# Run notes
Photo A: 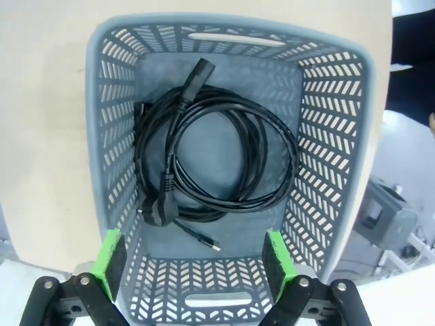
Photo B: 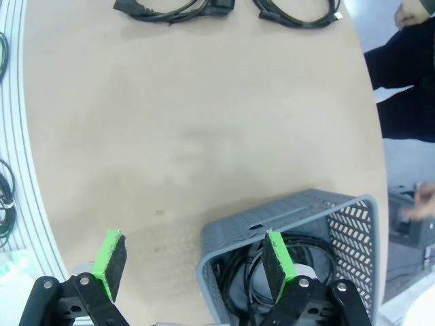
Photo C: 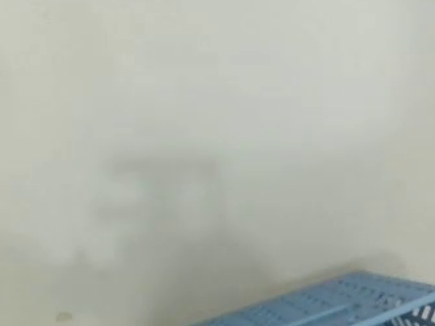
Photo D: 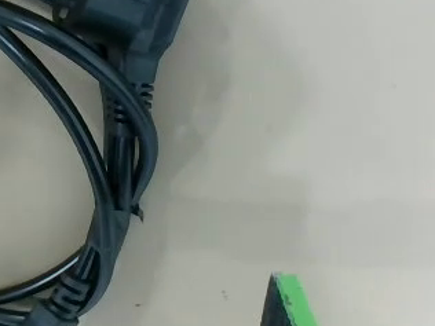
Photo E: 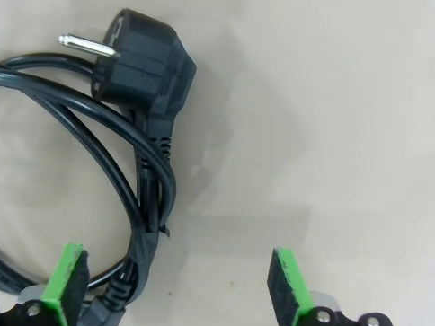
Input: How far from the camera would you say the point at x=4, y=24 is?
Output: 13.4 cm
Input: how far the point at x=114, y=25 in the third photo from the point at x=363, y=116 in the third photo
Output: 21.0 cm
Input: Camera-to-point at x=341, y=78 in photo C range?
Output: 37.6 cm
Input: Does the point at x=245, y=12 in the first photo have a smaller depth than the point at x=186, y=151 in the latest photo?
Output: no
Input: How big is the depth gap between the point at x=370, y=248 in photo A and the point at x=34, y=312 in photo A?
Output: 159.9 cm
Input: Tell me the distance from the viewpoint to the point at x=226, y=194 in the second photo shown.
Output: 35.5 cm
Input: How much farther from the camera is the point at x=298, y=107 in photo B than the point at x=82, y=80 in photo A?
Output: 9.7 cm
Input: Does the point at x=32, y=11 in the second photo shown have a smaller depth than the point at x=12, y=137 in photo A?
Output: no
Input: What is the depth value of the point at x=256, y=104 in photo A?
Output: 27.4 cm
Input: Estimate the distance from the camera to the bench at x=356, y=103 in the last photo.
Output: 15.2 cm
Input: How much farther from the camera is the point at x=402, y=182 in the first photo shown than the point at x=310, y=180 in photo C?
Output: 112.0 cm
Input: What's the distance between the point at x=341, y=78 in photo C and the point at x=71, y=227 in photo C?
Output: 24.1 cm
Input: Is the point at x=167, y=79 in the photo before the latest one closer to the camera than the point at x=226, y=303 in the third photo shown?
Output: yes
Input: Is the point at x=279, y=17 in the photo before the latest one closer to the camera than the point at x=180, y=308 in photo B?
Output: yes
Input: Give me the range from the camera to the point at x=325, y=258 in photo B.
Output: 37.6 cm
